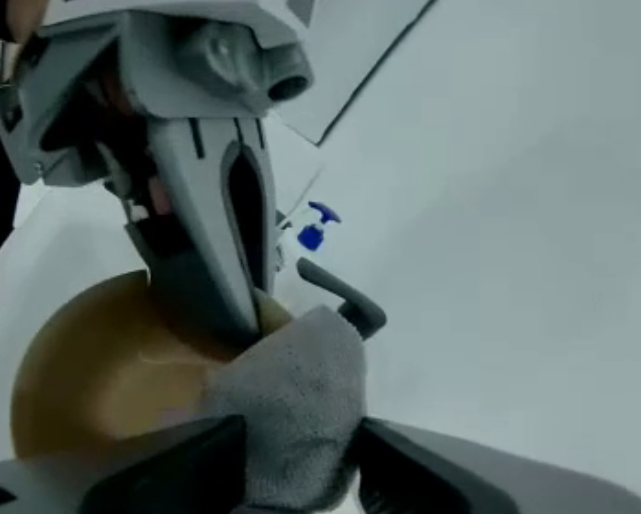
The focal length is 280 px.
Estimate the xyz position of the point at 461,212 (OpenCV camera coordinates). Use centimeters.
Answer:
(17.5, -5.7, 32.3)

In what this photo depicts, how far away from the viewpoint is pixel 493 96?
1.102 feet

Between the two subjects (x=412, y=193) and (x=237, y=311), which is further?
(x=412, y=193)

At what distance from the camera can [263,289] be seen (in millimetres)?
137

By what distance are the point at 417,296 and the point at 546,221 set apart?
0.166m

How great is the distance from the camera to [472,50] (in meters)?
0.384

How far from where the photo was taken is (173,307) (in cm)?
10.7

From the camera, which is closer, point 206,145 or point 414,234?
point 206,145

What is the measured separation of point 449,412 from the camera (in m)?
0.244

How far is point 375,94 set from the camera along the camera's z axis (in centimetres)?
55.3

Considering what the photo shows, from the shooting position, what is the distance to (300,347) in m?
0.099

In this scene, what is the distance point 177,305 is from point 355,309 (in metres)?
0.172

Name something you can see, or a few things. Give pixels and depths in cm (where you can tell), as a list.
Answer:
- grey cloth (292, 410): 8.3 cm
- bowl (92, 377)

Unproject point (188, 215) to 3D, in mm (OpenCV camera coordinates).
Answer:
(-40, -13, 79)

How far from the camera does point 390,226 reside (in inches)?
15.77

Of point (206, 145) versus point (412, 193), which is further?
point (412, 193)

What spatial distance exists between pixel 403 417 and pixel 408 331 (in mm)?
100

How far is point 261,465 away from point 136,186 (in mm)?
101
